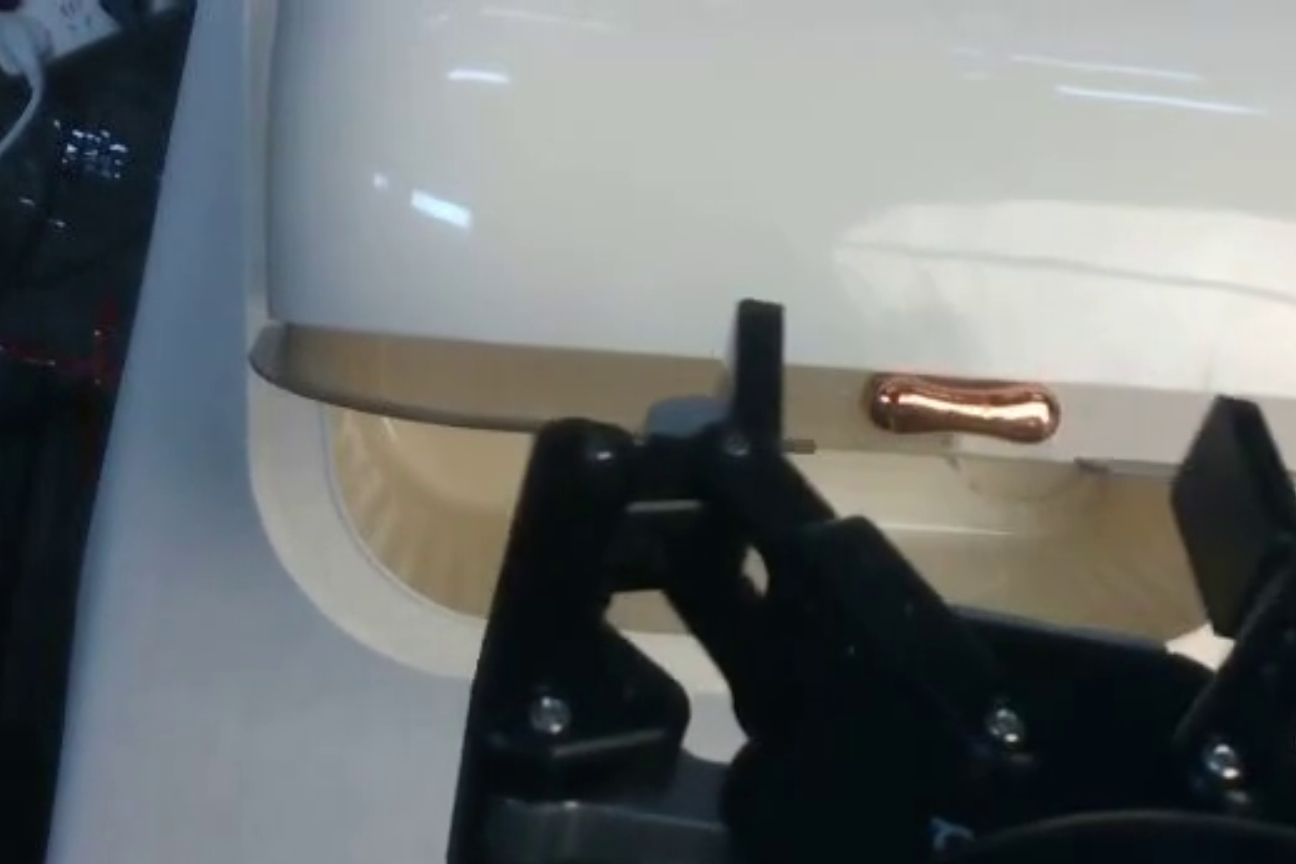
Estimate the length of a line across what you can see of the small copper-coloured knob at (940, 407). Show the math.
True span ≈ 4.4 cm
Edge pixels: (867, 402), (1059, 415)
Span in the image = √((1059 - 867)² + (415 - 402)²) = 192 px
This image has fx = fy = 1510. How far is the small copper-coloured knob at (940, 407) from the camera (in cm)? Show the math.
Depth = focal length · true span / span in the image = 1510 · 4.4 / 192 = 34.6 cm
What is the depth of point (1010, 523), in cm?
60.8
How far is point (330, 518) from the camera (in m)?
0.456
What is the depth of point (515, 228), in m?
0.325
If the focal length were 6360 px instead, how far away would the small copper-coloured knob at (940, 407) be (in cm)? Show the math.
Depth = focal length · true span / span in the image = 6360 · 4.4 / 192 = 145.8 cm
